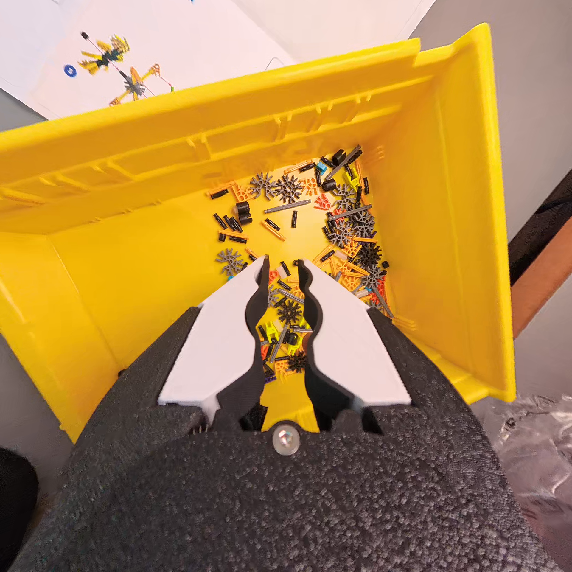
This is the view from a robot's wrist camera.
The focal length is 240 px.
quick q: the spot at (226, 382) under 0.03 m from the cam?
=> no
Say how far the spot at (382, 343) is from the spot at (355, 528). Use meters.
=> 0.050 m
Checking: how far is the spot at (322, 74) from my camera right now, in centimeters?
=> 10.4 cm
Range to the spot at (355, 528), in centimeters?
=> 4.0 cm
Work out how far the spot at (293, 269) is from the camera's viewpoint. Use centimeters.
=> 21.6 cm
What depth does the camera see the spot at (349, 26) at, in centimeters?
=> 16.6 cm
